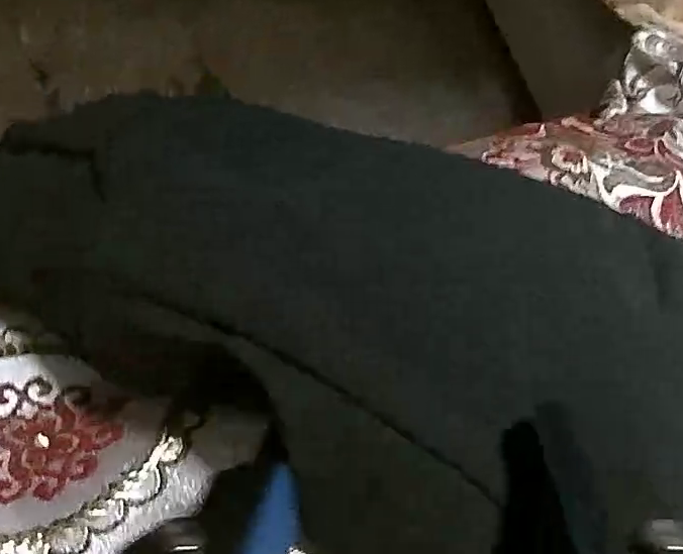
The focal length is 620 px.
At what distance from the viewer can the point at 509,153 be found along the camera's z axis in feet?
0.825

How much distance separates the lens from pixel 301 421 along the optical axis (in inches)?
4.09

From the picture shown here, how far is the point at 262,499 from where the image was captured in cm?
8.9

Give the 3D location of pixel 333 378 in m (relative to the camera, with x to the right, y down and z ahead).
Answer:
(-0.001, 0.018, 0.107)

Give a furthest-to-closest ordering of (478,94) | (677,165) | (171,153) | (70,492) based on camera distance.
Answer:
1. (478,94)
2. (677,165)
3. (171,153)
4. (70,492)

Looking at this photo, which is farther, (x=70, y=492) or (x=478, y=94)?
(x=478, y=94)

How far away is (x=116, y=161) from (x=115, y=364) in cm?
4.1

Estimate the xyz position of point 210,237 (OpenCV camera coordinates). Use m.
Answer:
(-0.025, -0.007, 0.116)

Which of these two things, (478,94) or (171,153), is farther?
(478,94)

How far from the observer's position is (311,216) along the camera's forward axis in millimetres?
126

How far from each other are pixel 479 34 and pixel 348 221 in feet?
3.185

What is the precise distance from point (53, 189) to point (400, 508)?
0.093 metres

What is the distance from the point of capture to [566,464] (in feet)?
0.303

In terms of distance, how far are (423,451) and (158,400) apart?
5.1 centimetres

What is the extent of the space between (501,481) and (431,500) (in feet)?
0.042

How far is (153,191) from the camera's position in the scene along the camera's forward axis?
0.119 m

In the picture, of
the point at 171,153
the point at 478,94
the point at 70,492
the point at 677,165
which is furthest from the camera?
the point at 478,94

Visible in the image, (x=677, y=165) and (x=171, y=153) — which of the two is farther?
(x=677, y=165)

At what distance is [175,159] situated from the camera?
12.5cm

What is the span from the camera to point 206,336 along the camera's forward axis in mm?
107

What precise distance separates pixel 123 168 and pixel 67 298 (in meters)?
0.029

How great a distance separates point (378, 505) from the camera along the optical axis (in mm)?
104

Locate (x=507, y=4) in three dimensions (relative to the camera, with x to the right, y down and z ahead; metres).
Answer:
(0.294, -0.502, 1.034)
